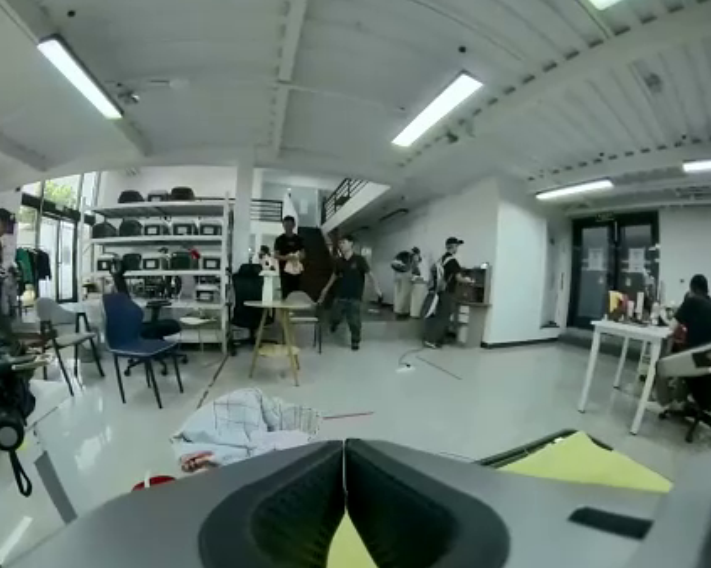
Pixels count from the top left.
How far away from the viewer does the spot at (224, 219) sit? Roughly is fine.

2.7 meters.

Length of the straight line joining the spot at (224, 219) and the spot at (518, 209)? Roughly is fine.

4.4 meters.

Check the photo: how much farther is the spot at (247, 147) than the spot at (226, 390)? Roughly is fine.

1.5 meters.

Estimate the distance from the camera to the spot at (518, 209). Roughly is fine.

3.8 meters.

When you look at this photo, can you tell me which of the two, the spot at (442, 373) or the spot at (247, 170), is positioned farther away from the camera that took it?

The spot at (247, 170).

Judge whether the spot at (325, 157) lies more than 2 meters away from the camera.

Yes.

